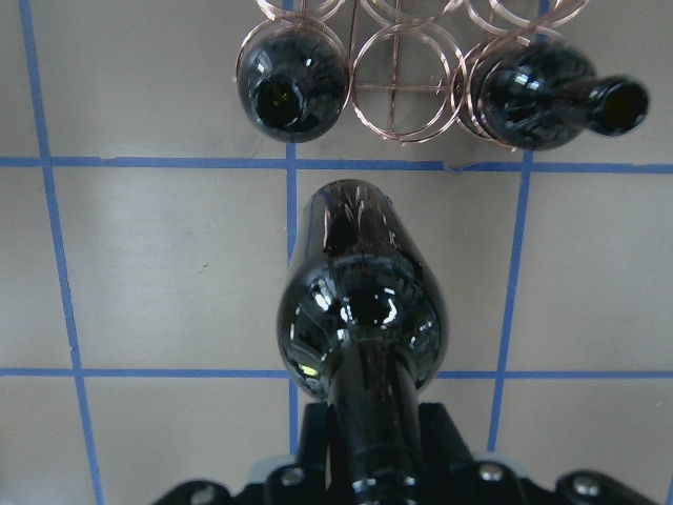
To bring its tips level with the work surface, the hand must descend 0.36 meters.
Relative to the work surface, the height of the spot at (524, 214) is 0.00 meters.
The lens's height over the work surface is 0.49 meters.
